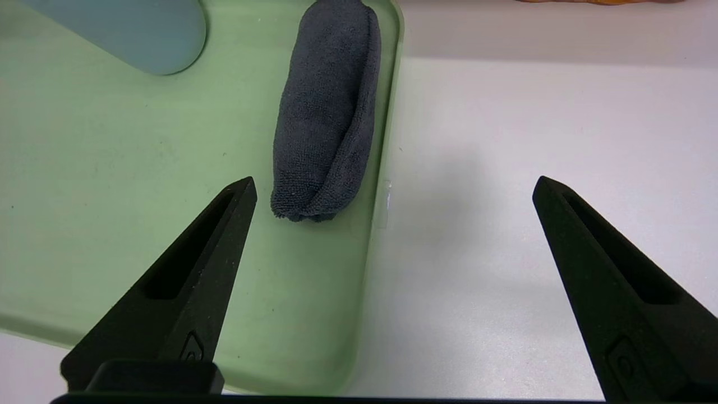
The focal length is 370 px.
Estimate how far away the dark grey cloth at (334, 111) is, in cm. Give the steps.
True size ~ 5.3 cm
Edge pixels: (280, 102), (373, 118)
Size in pixels = sqrt((373 - 280)**2 + (118 - 102)**2) = 94 px
Depth = focal length * true size / size in pixels = 370 * 5.3 / 94 = 20.9 cm
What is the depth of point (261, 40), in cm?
26.8
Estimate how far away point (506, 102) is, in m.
0.232
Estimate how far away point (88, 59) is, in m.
0.294
